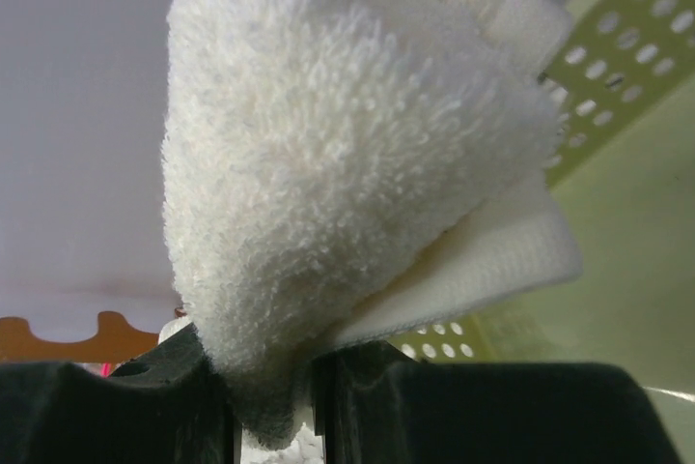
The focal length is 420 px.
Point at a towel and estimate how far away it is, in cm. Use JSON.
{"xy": [362, 120], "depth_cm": 6.5}
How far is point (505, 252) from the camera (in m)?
0.074
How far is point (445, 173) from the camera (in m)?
0.068
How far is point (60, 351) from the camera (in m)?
0.568
